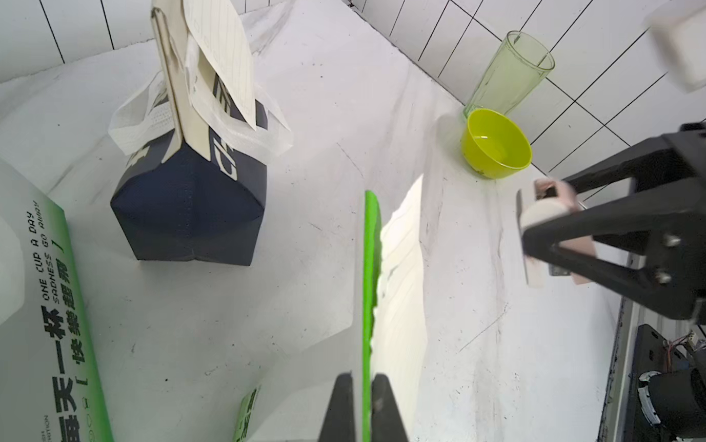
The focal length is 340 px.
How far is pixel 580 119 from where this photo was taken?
57.8cm

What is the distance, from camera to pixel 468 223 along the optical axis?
0.474m

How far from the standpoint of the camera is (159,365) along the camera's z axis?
11.30 inches

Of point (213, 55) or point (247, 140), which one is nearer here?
point (213, 55)

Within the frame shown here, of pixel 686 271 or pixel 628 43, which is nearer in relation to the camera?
pixel 686 271

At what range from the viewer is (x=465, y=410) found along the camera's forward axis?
353mm

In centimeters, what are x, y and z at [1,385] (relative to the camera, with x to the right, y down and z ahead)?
(-16.5, 7.1, 17.0)

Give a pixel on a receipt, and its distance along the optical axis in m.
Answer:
(216,35), 0.194 m

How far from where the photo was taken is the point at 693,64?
0.131 meters

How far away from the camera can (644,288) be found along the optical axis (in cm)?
18.4

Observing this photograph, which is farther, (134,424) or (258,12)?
(258,12)

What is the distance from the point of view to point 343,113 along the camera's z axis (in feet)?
1.622

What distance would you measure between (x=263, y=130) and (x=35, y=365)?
0.183 m

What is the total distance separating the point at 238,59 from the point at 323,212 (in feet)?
0.678

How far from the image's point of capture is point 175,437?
27.0cm

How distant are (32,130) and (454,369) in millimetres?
478

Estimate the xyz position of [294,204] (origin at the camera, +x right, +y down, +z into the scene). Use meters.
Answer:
(-0.066, -0.019, 0.397)

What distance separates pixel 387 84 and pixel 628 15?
0.351m
